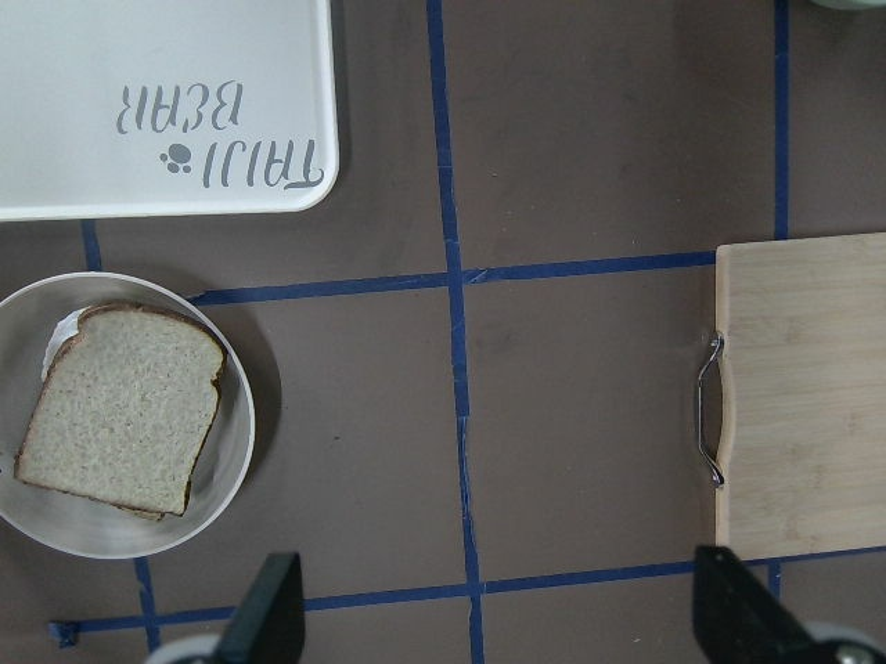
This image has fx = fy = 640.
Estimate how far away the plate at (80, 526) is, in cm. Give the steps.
True size ≈ 19.7 cm
Edges: (127, 275), (127, 556)
Apparent size = 556 − 275 = 281 px
Depth = focal length × true size / apparent size = 640 × 19.7 / 281 = 44.9 cm
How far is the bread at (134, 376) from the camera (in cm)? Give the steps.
True size ≈ 13.4 cm
Edges: (95, 500), (156, 309)
Apparent size = √((156 − 95)² + (500 − 309)²) = 201 px
Depth = focal length × true size / apparent size = 640 × 13.4 / 201 = 42.7 cm
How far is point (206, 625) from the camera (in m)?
0.48
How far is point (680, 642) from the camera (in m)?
0.51
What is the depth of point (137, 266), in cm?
44.1
